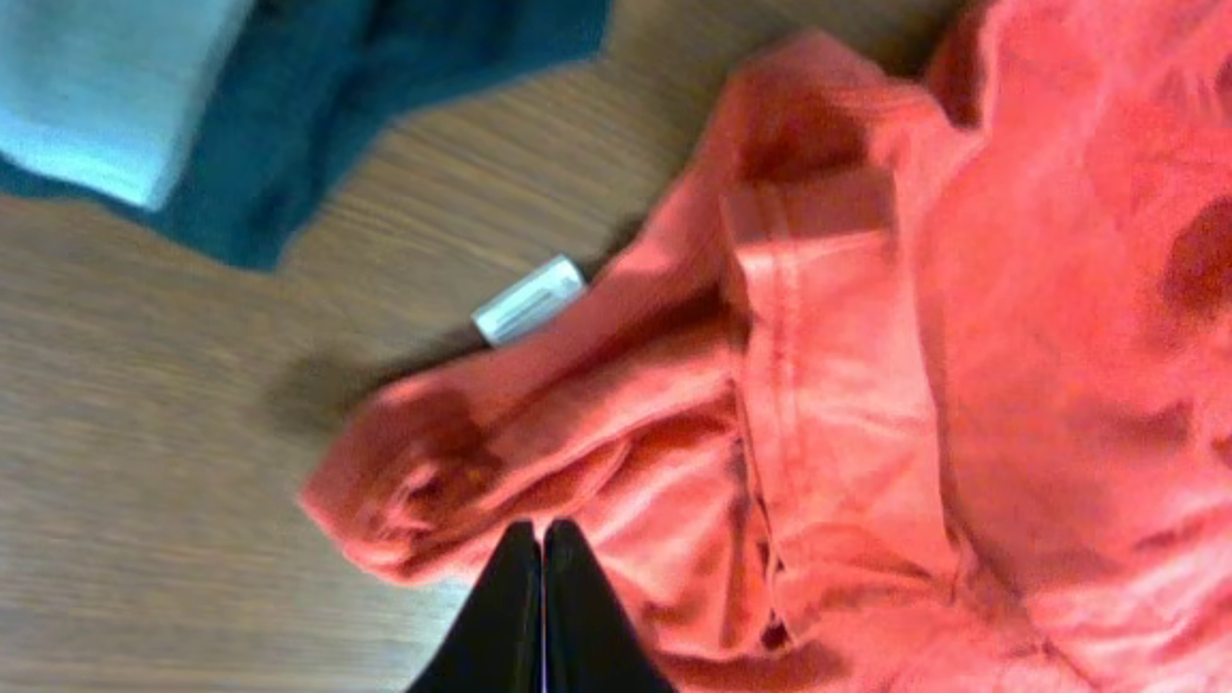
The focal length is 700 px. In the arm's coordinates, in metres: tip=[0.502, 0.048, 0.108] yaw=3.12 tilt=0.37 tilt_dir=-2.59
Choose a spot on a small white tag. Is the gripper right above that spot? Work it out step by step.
Small white tag: pixel (520, 309)
Where the gripper would land: (424, 329)
Offset right in the picture ≈ 0.029 m
Offset up in the picture ≈ 0.005 m
Picture right, in the arm's axes = (cos(yaw), sin(yaw)) = (cos(3.12), sin(3.12)) = (-1.000, 0.022)
Picture up, in the arm's axes = (-sin(yaw), cos(yaw)) = (-0.022, -1.000)
Move = offset right × picture right + offset up × picture up = 0.029 × (-1.000, 0.022) + 0.005 × (-0.022, -1.000) = (-0.029, -0.004) m
Goal = tip + move = (0.502, 0.048) + (-0.029, -0.004) = (0.473, 0.044) m
Length of the move = √((-0.029)² + (-0.004)²) = 0.029 m
Lined up (within 0.02 m)? 0.029 ≥ 0.02, so no
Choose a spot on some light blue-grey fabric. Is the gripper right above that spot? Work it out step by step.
Light blue-grey fabric: pixel (50, 28)
Where the gripper would land: (424, 329)
Offset right in the picture ≈ -0.062 m
Offset up in the picture ≈ 0.070 m
Picture right, in the arm's axes = (cos(yaw), sin(yaw)) = (cos(3.12), sin(3.12)) = (-1.000, 0.022)
Picture up, in the arm's axes = (-sin(yaw), cos(yaw)) = (-0.022, -1.000)
Move = offset right × picture right + offset up × picture up = -0.062 × (-1.000, 0.022) + 0.070 × (-0.022, -1.000) = (0.060, -0.071) m
Goal = tip + move = (0.502, 0.048) + (0.060, -0.071) = (0.562, -0.023) m
Length of the move = √(0.060² + (-0.071)²) = 0.093 m
Lined up (within 0.02 m)? 0.093 ≥ 0.02, so no
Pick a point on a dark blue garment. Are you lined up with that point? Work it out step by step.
Dark blue garment: pixel (411, 11)
Where the gripper would land: (424, 329)
Offset right in the picture ≈ -0.005 m
Offset up in the picture ≈ 0.081 m
Picture right, in the arm's axes = (cos(yaw), sin(yaw)) = (cos(3.12), sin(3.12)) = (-1.000, 0.022)
Picture up, in the arm's axes = (-sin(yaw), cos(yaw)) = (-0.022, -1.000)
Move = offset right × picture right + offset up × picture up = -0.005 × (-1.000, 0.022) + 0.081 × (-0.022, -1.000) = (0.003, -0.081) m
Goal = tip + move = (0.502, 0.048) + (0.003, -0.081) = (0.505, -0.033) m
Length of the move = √(0.003² + (-0.081)²) = 0.081 m
Lined up (within 0.02 m)? 0.081 ≥ 0.02, so no
